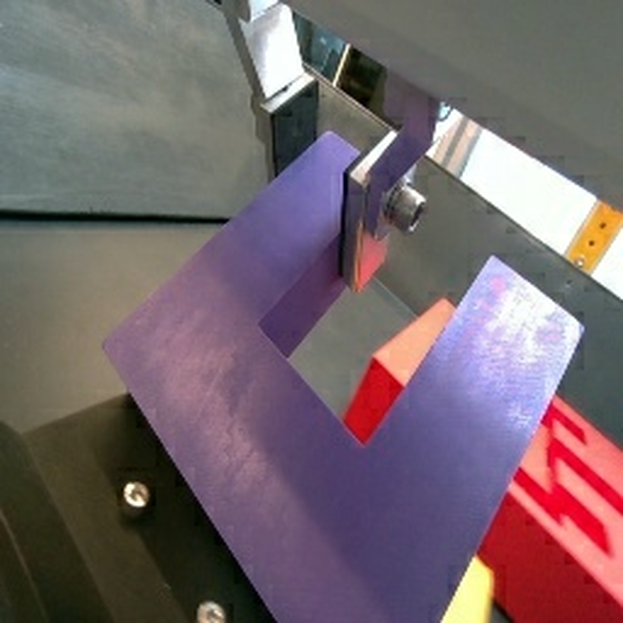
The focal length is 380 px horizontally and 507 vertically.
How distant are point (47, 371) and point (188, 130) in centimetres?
26.4

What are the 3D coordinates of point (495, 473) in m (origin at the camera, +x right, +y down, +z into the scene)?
(0.061, 0.039, 0.121)

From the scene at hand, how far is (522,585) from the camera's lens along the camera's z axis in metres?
0.226

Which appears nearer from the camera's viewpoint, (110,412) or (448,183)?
(110,412)

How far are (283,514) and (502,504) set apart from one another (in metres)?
0.172

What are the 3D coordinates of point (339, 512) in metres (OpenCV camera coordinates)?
(0.011, 0.047, 0.117)

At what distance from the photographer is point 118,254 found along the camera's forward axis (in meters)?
0.296

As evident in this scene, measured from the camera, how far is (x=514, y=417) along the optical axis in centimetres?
12.9

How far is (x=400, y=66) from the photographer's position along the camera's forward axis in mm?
96

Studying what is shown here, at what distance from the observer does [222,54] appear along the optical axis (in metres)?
0.460

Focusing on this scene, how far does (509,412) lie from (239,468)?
3.65 inches

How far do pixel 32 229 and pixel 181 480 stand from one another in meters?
0.188

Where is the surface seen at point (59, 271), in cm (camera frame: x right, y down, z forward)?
(-16.3, -2.0, 25.1)

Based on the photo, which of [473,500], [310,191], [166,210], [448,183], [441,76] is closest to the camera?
[441,76]

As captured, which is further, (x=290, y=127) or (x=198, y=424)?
(x=290, y=127)

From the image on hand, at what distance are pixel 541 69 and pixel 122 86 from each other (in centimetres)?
36.0

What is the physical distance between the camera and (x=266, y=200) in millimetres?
174

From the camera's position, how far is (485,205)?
0.493 meters

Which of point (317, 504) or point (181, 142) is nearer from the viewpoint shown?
point (317, 504)

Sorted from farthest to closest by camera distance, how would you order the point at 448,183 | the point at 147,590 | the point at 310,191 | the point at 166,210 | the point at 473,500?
the point at 448,183 > the point at 166,210 > the point at 310,191 > the point at 147,590 > the point at 473,500

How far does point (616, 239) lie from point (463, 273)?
0.181m

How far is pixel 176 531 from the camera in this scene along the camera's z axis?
0.165 metres

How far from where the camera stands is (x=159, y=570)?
0.498 ft
